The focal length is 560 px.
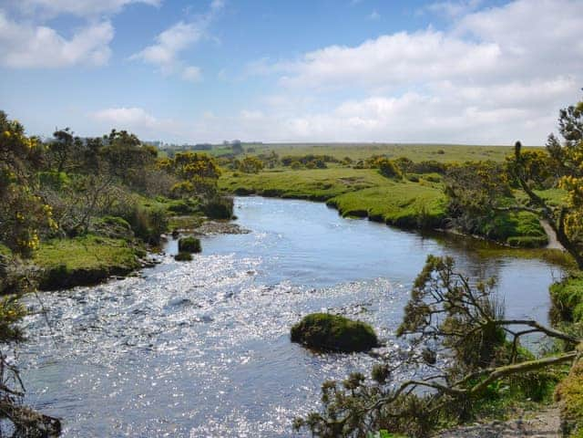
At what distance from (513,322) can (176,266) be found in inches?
1082

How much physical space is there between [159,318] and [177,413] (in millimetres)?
9735

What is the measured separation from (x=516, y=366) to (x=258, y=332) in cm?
1402

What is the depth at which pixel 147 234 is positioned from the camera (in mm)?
46406

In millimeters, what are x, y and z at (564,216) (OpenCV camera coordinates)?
(6710, -56, 13781)

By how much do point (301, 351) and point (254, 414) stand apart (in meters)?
5.29

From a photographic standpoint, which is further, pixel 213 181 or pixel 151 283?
pixel 213 181

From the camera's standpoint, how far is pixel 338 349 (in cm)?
2142

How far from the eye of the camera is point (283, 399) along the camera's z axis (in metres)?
17.5

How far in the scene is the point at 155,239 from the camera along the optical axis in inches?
1829

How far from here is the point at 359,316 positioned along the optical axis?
1025 inches

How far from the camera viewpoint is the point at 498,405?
14102mm

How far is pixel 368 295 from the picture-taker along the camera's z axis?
1189 inches

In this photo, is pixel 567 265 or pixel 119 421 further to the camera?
pixel 567 265

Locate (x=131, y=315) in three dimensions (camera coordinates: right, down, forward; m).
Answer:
(-7.42, 4.46, 26.00)

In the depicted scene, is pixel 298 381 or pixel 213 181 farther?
pixel 213 181

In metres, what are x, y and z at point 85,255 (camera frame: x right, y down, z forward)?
(-12.72, 2.22, 34.53)

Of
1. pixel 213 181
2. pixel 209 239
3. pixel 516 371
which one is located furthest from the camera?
pixel 213 181

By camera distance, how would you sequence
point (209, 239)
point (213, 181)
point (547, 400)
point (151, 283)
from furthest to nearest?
point (213, 181)
point (209, 239)
point (151, 283)
point (547, 400)

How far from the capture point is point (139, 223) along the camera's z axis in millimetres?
47281

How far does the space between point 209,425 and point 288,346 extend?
6776 mm

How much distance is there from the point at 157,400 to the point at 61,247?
2078cm

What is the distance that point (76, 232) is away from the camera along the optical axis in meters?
39.2
